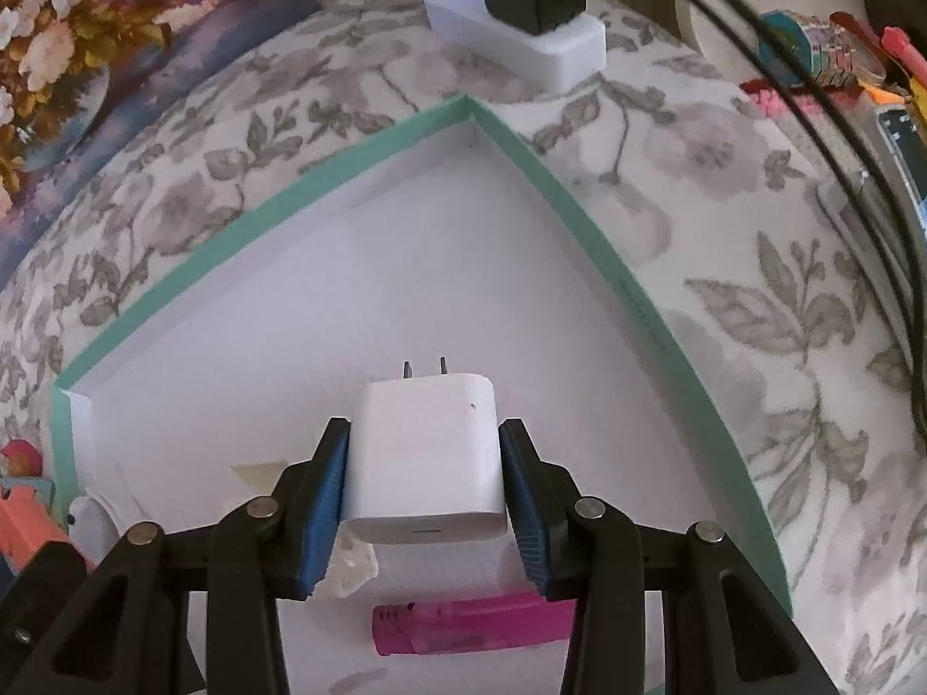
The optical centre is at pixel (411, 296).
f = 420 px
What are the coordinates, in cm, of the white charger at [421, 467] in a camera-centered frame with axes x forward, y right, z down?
[9.9, 0.0, 3.7]
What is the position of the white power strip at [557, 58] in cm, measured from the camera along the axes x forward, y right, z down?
[16.8, 6.7, -12.9]
